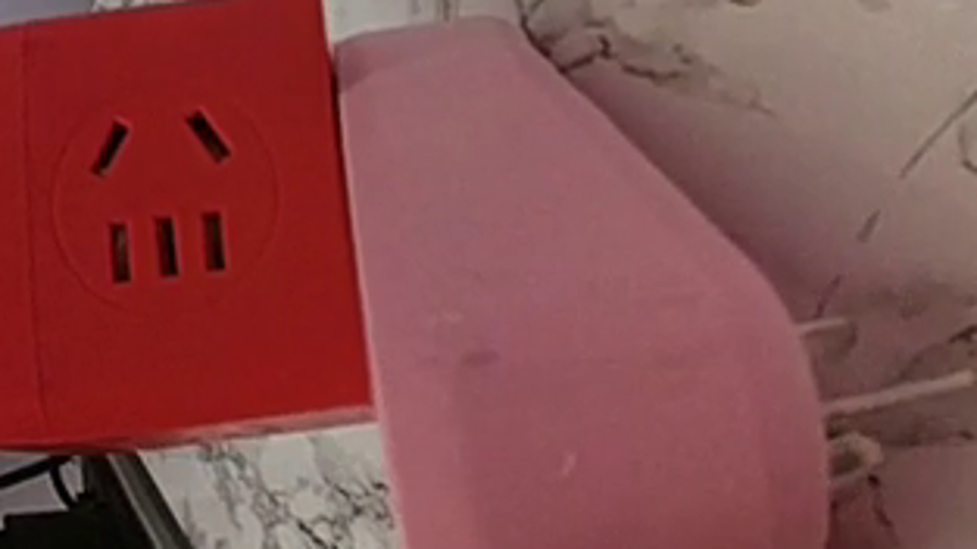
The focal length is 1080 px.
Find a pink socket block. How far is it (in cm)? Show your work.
Location: (591, 375)
Edges: (396, 484), (820, 410)
Size in pixels = √((820 − 396)² + (484 − 410)²) = 430 px
Real size ≈ 3.0 cm
Depth = focal length × real size ÷ size in pixels = 1080 × 3.0 ÷ 430 = 7.5 cm
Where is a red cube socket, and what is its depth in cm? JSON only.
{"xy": [138, 223], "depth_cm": 13.1}
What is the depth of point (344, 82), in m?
0.144
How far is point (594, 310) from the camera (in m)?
0.077
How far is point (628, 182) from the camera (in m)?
0.102
